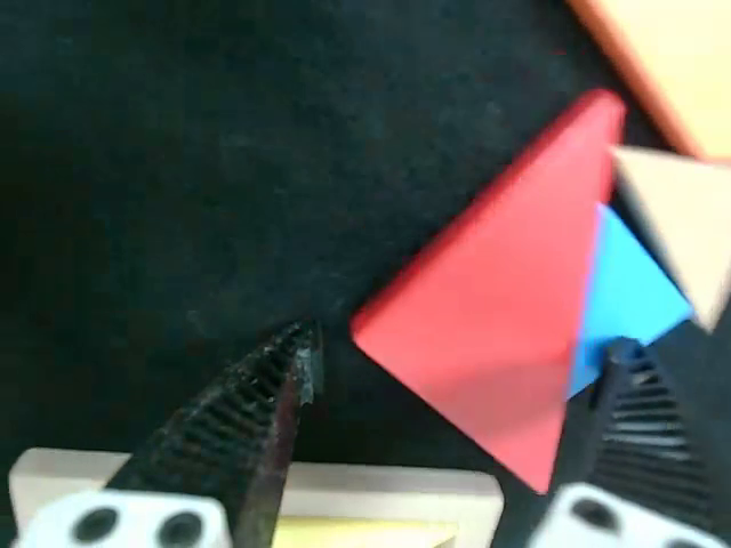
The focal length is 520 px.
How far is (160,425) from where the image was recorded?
5.12 inches

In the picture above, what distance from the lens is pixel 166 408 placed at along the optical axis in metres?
0.13

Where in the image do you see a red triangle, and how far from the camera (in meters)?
(503, 331), 0.125 meters

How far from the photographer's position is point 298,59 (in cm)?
9.9

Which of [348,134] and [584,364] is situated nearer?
[348,134]

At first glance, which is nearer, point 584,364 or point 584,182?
point 584,182

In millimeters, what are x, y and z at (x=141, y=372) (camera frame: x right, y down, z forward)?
(-51, 25, 123)

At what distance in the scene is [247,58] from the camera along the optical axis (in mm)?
99

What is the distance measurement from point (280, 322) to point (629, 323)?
3.36 inches

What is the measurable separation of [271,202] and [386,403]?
0.201ft

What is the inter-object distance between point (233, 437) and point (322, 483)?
0.05 m

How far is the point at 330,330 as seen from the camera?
12.5 centimetres

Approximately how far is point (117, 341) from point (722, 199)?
0.14 metres

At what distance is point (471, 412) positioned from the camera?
13.4cm

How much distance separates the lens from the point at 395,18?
98mm

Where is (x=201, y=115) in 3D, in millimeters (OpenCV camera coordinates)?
(-31, -29, 101)

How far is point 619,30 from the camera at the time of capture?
0.10m
